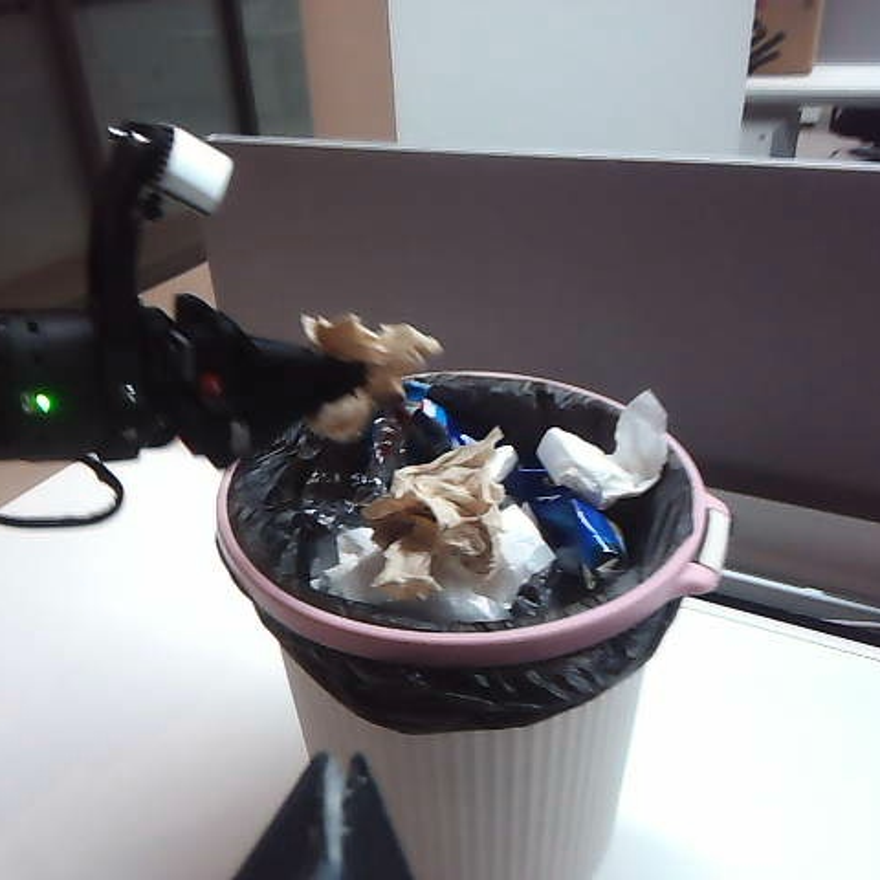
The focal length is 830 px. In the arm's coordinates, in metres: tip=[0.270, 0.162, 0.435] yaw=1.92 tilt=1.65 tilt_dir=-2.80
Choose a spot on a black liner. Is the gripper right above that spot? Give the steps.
Black liner: pixel (285, 512)
Where the gripper would land: below the image
Offset right in the image ≈ -0.085 m
Offset up in the image ≈ 0.319 m
Image right, in the arm's axes = (cos(yaw), sin(yaw)) = (cos(1.92), sin(1.92)) = (-0.342, 0.940)
Image up, in the arm's axes = (-sin(yaw), cos(yaw)) = (-0.940, -0.342)
Move = offset right × image right + offset up × image up = -0.085 × (-0.342, 0.940) + 0.319 × (-0.940, -0.342) = (-0.271, -0.189) m
New position = tip + move = (0.270, 0.162) + (-0.271, -0.189) = (-0.001, -0.027) m
Distance to move = √((-0.271)² + (-0.189)²) = 0.330 m
Lined up (within 0.02 m)? 0.330 ≥ 0.02, so no
